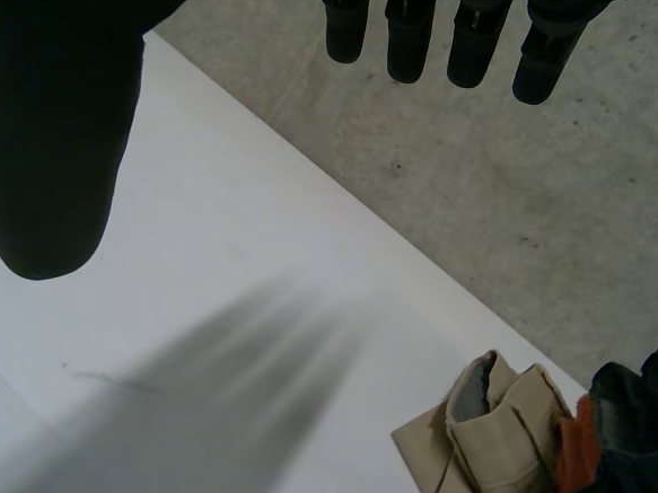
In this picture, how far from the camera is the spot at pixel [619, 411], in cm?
26.9
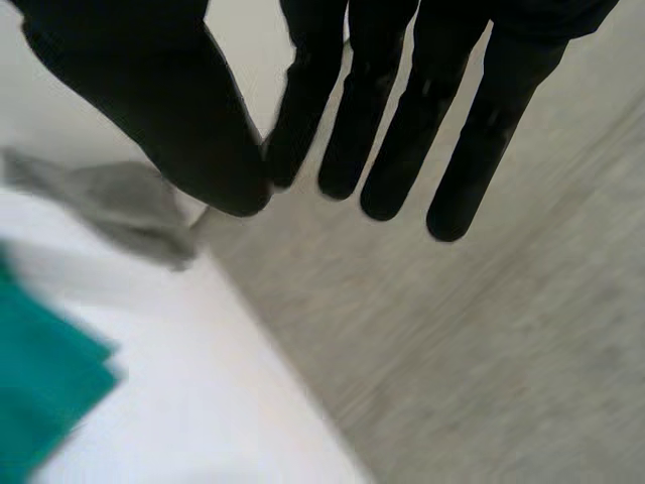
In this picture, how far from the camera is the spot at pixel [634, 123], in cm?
57.9
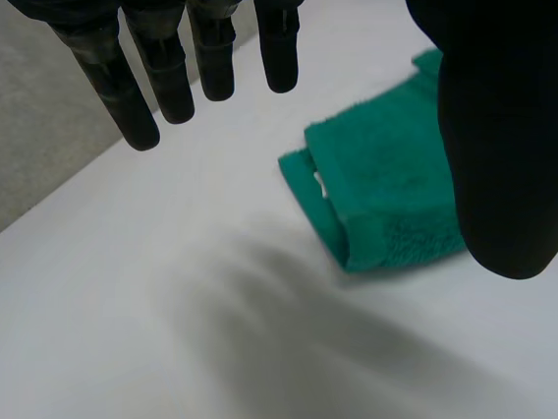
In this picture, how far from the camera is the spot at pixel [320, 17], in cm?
63.8
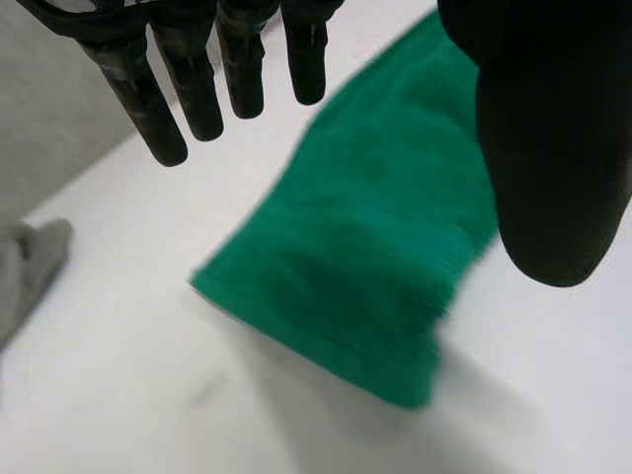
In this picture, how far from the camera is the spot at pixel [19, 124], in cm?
58.5
